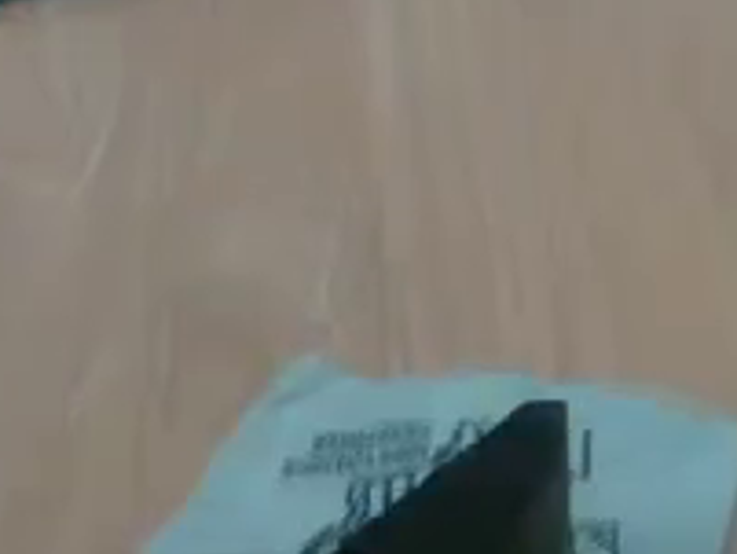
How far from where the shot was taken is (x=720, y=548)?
118 millimetres

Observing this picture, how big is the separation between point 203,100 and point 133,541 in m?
0.067

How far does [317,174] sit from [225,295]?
0.070 feet

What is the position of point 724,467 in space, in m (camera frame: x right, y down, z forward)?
(0.038, 0.021, 0.123)

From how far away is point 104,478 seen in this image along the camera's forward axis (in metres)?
0.140

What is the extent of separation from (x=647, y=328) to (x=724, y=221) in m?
0.019

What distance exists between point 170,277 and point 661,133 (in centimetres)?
6.6

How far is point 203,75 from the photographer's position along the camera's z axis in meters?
0.179

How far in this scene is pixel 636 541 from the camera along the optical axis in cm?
12.0

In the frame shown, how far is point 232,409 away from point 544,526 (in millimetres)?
63

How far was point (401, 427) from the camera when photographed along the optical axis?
0.135 m

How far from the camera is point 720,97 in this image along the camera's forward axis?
0.156m

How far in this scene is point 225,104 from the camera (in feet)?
0.572

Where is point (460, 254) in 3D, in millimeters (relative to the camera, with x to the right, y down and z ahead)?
(12, -3, 149)

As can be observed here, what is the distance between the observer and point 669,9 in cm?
16.9

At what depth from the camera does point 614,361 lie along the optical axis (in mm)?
135

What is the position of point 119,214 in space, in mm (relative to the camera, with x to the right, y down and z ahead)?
(-32, -8, 165)
